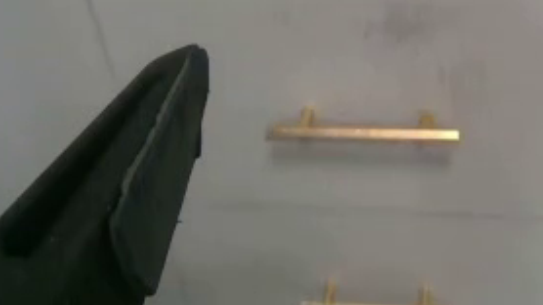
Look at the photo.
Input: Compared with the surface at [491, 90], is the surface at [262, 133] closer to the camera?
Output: No
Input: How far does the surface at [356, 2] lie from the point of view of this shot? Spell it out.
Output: Eighteen inches
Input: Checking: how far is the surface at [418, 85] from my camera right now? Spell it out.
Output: Twenty inches
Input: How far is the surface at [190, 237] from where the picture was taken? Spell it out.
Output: Twenty-eight inches
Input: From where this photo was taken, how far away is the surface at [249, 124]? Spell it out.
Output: Twenty-two inches
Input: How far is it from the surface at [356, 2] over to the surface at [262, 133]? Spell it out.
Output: Six inches
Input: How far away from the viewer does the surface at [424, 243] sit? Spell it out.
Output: Twenty-five inches
